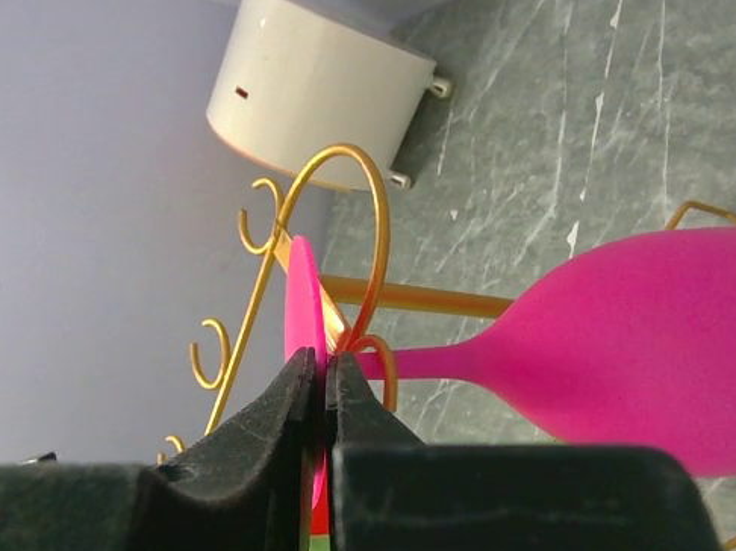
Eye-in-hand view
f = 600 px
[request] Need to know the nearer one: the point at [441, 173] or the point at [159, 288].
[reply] The point at [441, 173]
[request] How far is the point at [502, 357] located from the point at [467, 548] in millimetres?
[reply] 148 millimeters
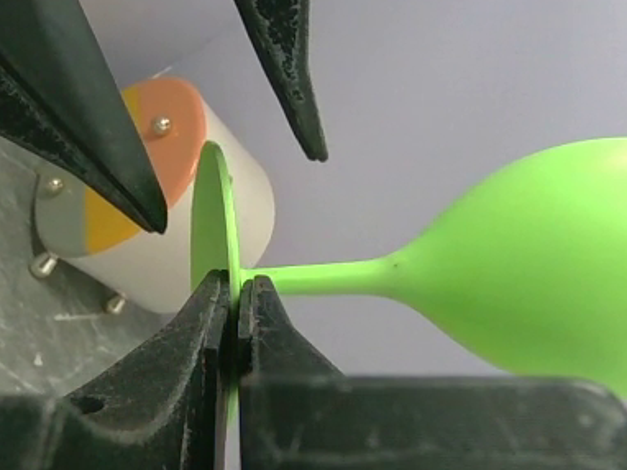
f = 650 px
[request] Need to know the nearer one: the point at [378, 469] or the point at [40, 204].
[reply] The point at [378, 469]
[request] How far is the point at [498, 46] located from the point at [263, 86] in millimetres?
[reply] 313 millimeters
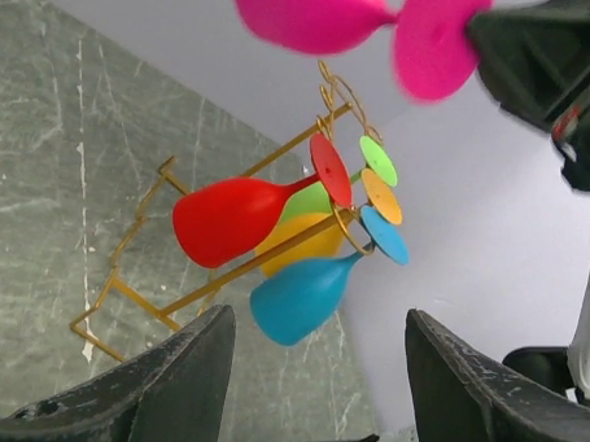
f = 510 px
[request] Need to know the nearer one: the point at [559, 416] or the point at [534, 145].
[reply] The point at [559, 416]
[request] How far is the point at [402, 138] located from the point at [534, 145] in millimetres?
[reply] 311 millimeters
